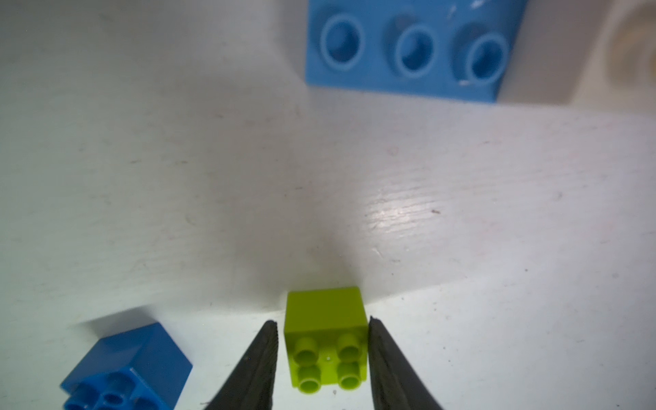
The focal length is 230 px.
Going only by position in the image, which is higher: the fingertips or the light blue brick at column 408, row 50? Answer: the light blue brick at column 408, row 50
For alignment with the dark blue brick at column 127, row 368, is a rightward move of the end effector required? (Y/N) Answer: N
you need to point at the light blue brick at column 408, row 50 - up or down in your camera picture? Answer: up
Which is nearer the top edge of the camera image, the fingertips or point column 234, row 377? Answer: the fingertips
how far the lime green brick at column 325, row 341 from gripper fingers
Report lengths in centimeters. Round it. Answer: approximately 1 cm
